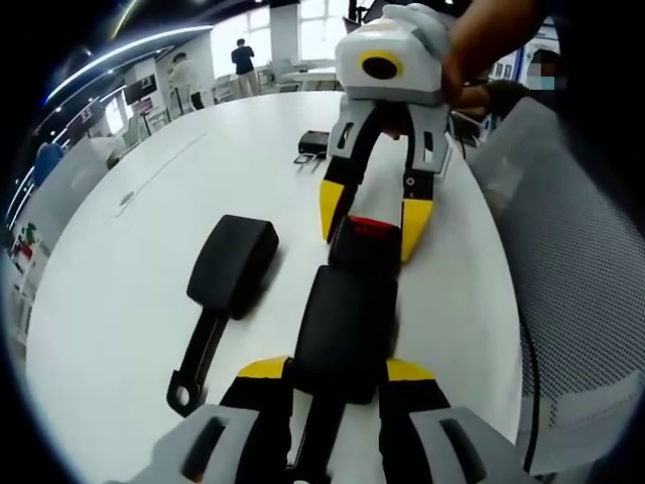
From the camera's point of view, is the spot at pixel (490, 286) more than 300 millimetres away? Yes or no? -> No.
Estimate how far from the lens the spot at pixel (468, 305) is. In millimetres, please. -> Approx. 141 millimetres.
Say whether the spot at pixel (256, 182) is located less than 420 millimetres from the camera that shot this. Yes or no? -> Yes.
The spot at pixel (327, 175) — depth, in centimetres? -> Approx. 16.5 centimetres.
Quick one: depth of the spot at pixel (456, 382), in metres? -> Approx. 0.108 metres.
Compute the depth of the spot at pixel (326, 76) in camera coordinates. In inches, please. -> Approx. 59.3 inches.
